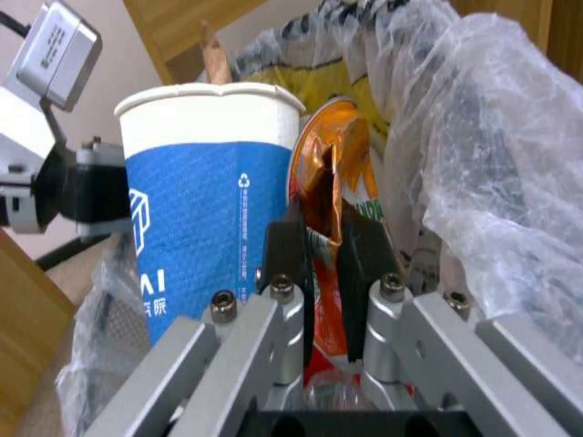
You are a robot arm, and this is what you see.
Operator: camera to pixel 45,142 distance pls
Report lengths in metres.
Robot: Approximately 0.162 metres.
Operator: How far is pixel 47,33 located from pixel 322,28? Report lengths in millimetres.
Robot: Estimated: 142 millimetres.
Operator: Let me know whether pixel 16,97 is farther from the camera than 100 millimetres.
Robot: yes
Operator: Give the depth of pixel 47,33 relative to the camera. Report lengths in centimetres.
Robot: I'd estimate 15.2 centimetres.
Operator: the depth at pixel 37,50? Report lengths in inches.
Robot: Somewhere near 6.0 inches.
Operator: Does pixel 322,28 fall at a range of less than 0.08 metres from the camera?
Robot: no
